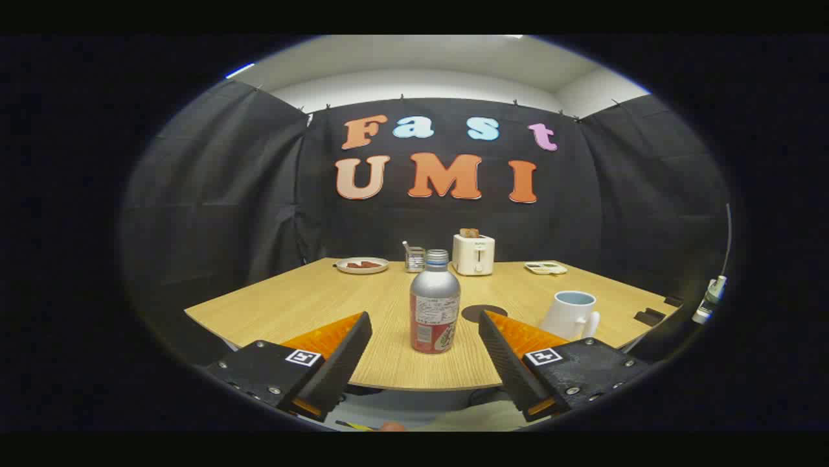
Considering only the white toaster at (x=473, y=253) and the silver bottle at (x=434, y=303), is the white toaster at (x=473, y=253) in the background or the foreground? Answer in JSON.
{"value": "the background"}
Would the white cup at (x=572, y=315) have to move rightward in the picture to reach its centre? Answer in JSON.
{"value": "no"}
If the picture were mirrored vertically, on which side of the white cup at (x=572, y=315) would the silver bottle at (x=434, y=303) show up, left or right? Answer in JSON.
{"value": "left"}
